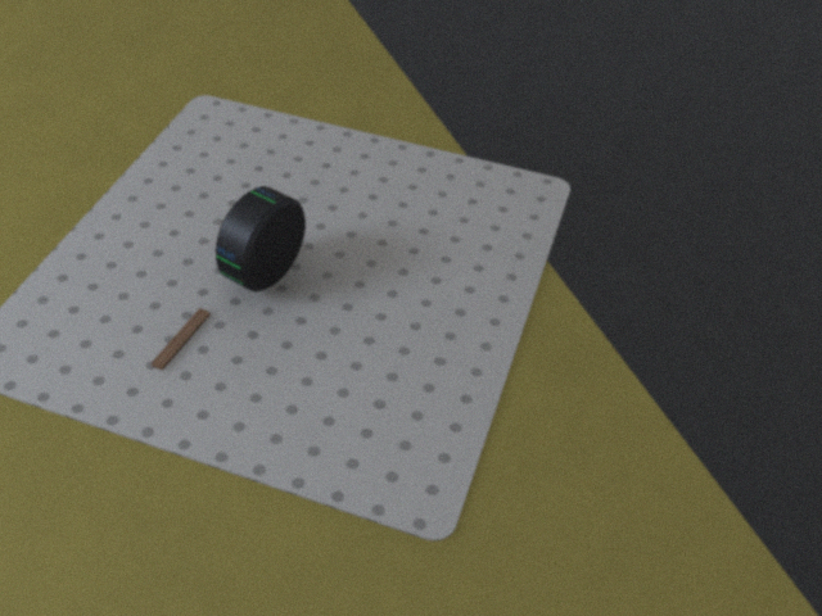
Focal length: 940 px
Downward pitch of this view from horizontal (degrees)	44
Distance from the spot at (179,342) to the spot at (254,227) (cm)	11
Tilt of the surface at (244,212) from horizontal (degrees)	23
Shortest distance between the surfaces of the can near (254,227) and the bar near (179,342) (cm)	3
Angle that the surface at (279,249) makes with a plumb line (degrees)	0
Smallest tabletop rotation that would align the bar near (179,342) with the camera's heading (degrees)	19
